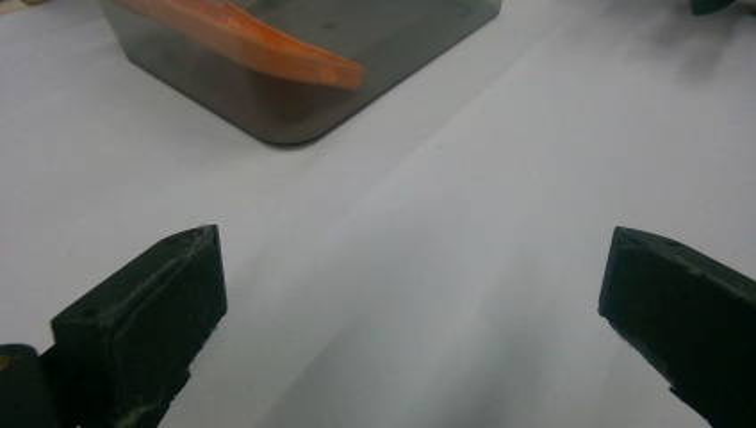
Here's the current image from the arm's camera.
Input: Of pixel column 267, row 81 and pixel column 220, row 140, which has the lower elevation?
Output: pixel column 220, row 140
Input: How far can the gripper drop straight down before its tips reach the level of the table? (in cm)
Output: 3.3 cm
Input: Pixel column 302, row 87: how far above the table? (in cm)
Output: 3.0 cm
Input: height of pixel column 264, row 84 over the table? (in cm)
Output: 3.4 cm
